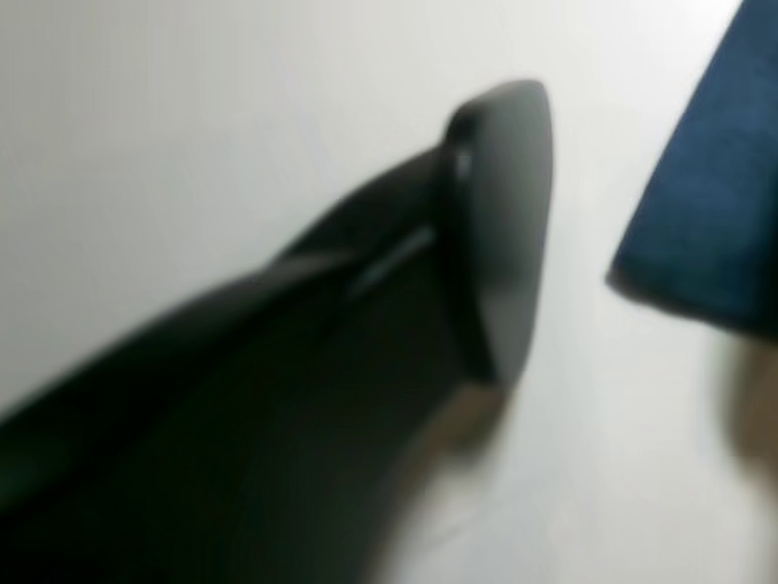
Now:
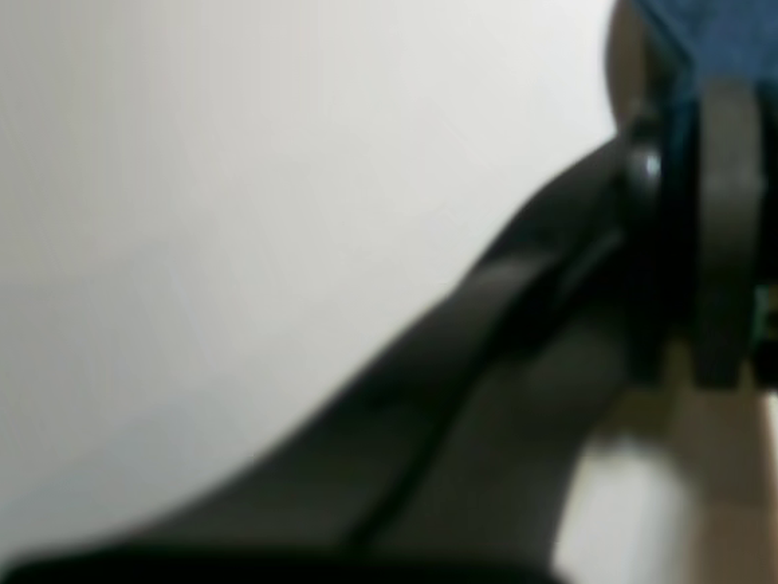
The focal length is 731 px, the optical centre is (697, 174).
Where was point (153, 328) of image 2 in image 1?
hidden
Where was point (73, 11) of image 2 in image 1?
[232, 37]
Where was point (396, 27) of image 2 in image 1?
[531, 61]
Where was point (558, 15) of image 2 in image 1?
[683, 54]
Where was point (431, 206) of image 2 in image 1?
[563, 229]
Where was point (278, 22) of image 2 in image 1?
[422, 53]
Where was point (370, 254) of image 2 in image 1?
hidden
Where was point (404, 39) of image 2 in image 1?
[539, 72]
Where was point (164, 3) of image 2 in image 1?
[317, 32]
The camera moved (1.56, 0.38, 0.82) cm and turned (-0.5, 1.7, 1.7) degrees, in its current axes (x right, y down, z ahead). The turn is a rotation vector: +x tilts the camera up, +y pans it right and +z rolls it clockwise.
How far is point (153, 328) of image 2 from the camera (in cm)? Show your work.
Same point in image 1: hidden, so can't triangulate
Depth by eye ≈ 10.9 cm
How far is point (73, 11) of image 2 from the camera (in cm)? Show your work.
Same point in image 1: (232, 37)
Lens distortion: too large to triangulate
Depth by eye ≈ 12.0 cm
